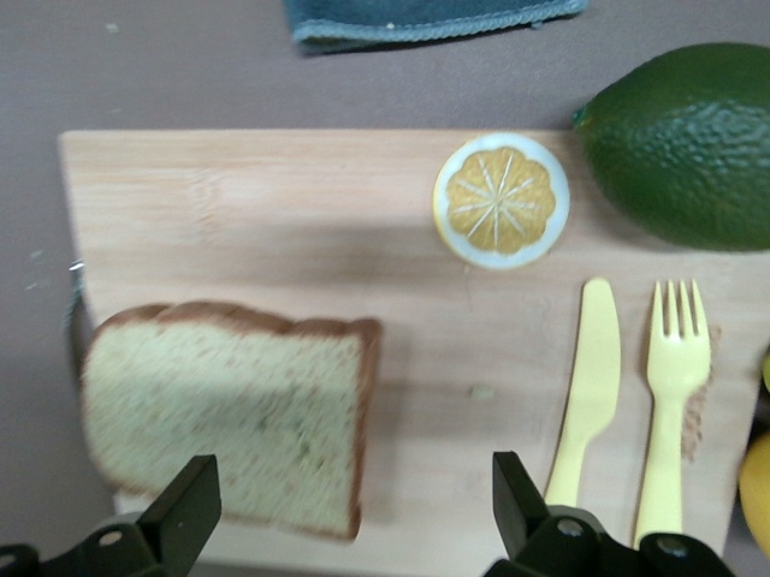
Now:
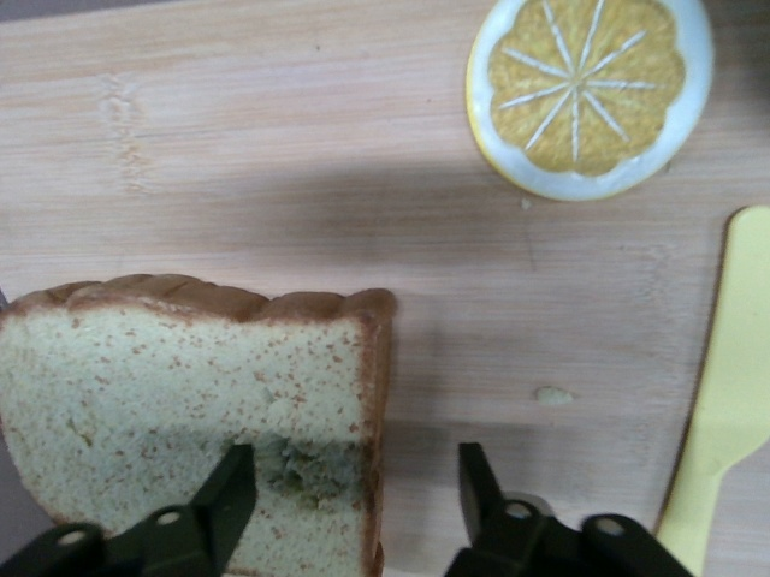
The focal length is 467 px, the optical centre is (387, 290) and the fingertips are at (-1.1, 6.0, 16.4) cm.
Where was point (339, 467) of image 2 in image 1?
[338, 438]
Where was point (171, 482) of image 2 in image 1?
[213, 451]
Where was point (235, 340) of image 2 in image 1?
[275, 348]
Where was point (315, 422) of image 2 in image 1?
[324, 406]
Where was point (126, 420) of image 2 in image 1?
[186, 403]
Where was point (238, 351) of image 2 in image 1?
[276, 355]
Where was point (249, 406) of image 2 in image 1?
[279, 395]
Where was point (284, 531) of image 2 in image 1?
[294, 487]
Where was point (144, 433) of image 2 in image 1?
[198, 413]
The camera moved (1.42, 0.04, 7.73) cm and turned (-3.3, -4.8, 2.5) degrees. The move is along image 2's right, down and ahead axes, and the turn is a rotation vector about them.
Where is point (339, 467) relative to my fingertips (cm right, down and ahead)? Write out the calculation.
Same point in image 1: (338, 438)
Lens distortion: small
With the camera's turn undone = (338, 438) rotated by (3.3, 4.8, -2.5) degrees = (384, 409)
Shift in y = 409 - 467 = -58 px
Pixels from centre = 409 - 290 = 119 px
Depth = (focal length * move down - pixels from centre * move ahead) / shift = (467 * 0.04 - 119 * 7.73) / (-58) = (18.68 - 919.87) / (-58) = -901.19 / (-58) = 15.5 cm
Right of the camera = (x - centre x) * depth / focal length = (339 - 387) * 15.5 / 467 = -1.6 cm
Down from the camera = (y - centre y) * depth / focal length = (467 - 290) * 15.5 / 467 = 5.9 cm
From the fingertips = (right, down, depth) - fingertips = (-1.6, 5.9, 15.5) - (-1.1, 6.0, 16.4) = (-0.5, -0.1, -0.9) cm
Between the fingers? yes
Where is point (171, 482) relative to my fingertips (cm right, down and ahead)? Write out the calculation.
Same point in image 1: (213, 451)
Lens distortion: small
With the camera's turn undone = (213, 451) rotated by (3.3, 4.8, -2.5) degrees = (265, 424)
Shift in x = 265 - 171 = 94 px
Pixels from centre = 265 - 387 = -122 px
Depth = (focal length * move right - pixels from centre * move ahead) / shift = (467 * 1.42 - (-122) * 7.73) / 94 = (663.14 - (-943.06)) / 94 = 1606.2 / 94 = 17.1 cm
Right of the camera = (x - centre x) * depth / focal length = (171 - 387) * 17.1 / 467 = -7.9 cm
Down from the camera = (y - centre y) * depth / focal length = (482 - 290) * 17.1 / 467 = 7.0 cm
From the fingertips = (right, down, depth) - fingertips = (-7.9, 7.0, 17.1) - (-1.1, 6.0, 16.4) = (-6.8, 1.0, 0.7) cm
Between the fingers? no
